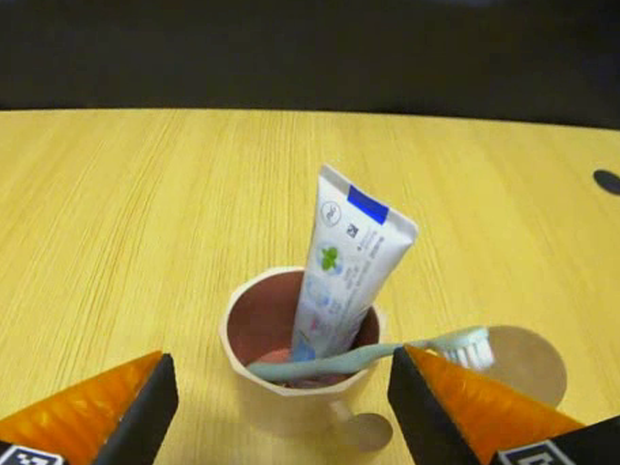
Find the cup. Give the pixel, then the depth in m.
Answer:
(294, 411), 0.190 m

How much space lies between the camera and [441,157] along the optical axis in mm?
481

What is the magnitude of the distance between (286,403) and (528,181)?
0.414 metres

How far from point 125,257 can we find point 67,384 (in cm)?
13.0

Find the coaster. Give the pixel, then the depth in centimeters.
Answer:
(532,363), 28.6 centimeters

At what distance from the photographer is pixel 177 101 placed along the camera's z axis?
47.0 cm

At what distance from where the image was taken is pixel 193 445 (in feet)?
0.749

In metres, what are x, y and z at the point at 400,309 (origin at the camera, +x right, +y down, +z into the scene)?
(0.068, 0.067, 0.321)

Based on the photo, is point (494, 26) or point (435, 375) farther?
point (494, 26)

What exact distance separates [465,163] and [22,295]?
18.56 inches

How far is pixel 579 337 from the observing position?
0.304m

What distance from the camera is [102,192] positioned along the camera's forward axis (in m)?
0.385

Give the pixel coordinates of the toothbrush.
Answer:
(375, 352)

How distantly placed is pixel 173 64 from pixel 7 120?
10.43 inches

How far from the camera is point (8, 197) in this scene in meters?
0.362

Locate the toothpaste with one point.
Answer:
[348, 268]

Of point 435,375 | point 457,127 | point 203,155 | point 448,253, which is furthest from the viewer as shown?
point 457,127

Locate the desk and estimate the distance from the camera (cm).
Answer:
[36, 254], 31.7 cm

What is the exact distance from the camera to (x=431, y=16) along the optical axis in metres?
0.387

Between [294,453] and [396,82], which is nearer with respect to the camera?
[294,453]

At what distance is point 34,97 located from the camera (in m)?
0.450

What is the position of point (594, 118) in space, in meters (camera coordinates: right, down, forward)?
(0.399, -0.164, 0.491)
